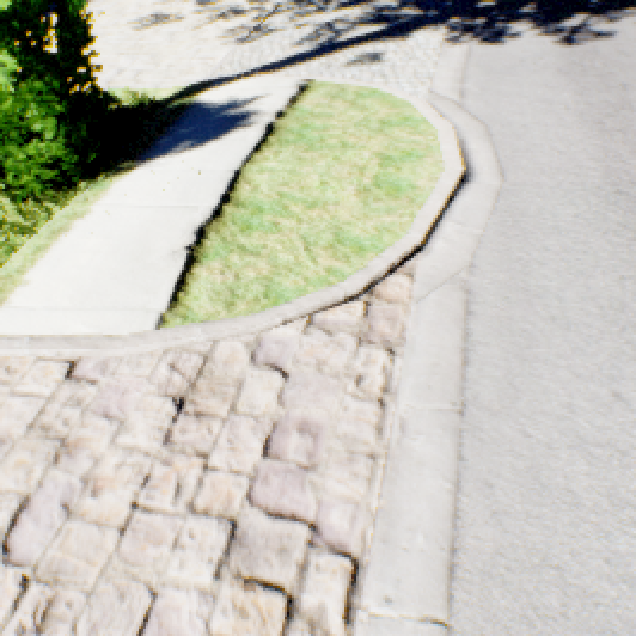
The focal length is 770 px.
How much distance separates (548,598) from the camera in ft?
11.6

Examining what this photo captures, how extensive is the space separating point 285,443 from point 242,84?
21.6 feet

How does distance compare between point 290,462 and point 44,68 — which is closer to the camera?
point 290,462

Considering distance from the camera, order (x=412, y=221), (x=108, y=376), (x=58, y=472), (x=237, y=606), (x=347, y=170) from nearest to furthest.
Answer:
(x=237, y=606)
(x=58, y=472)
(x=108, y=376)
(x=412, y=221)
(x=347, y=170)

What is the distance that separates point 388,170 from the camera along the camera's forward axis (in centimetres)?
710

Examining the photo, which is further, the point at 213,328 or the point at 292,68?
the point at 292,68

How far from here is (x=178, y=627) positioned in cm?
345

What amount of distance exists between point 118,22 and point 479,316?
38.1 ft

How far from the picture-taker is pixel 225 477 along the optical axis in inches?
164

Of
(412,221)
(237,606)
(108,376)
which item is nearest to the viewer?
(237,606)

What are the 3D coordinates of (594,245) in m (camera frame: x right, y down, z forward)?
(2.01, -0.57, 5.93)

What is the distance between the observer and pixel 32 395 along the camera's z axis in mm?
4800

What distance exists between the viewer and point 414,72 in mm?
9705

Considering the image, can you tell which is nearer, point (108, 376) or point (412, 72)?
point (108, 376)

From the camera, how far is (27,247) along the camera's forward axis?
6372mm

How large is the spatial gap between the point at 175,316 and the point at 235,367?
2.34 feet

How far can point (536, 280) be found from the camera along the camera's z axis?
5.58 m

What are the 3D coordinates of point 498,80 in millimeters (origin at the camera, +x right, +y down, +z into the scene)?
(2110, -2871, 9206)

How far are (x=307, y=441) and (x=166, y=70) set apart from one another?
8224 millimetres

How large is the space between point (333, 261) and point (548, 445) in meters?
2.18

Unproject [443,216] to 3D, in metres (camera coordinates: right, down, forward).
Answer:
(1.01, -0.87, 6.47)

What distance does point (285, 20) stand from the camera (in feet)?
42.0

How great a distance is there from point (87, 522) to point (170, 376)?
1.18m
